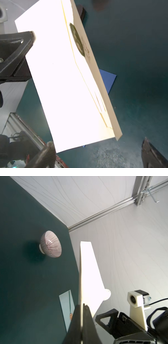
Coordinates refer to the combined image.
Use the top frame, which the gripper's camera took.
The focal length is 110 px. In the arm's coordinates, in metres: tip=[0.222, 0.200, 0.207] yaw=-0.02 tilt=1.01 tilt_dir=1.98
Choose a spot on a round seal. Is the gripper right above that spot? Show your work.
Round seal: at (76, 37)
Spot straight below the gripper: (145, 142)
Gap right in the picture: about -0.026 m
Gap up in the picture: about 0.123 m
Picture right, in the arm's axes = (cos(yaw), sin(yaw)) = (cos(-0.02), sin(-0.02)) = (1.000, -0.020)
Picture up, in the arm's axes = (-sin(yaw), cos(yaw)) = (0.020, 1.000)
Move = gap right * picture right + gap up * picture up = -0.026 * (1.000, -0.020) + 0.123 * (0.020, 1.000) = (-0.024, 0.124) m
Target = tip + move = (0.222, 0.200) + (-0.024, 0.124) = (0.198, 0.324) m
Length of the move = sqrt((-0.024)^2 + 0.124^2) = 0.126 m
Lined up (within 0.02 m)? 0.126 >= 0.02, so no
